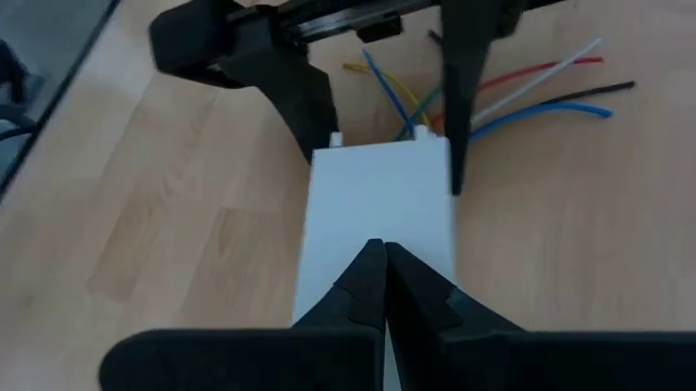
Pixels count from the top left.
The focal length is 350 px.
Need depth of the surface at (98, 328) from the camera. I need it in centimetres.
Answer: It's 25 centimetres away.
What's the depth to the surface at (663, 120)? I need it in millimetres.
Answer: Maybe 196 millimetres.
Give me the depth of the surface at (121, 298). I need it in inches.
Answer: It's roughly 10 inches from the lens.
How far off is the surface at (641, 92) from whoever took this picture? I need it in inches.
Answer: It's roughly 8 inches from the lens.
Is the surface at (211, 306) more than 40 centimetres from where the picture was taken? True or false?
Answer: False
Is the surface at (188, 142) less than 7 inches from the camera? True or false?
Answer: False
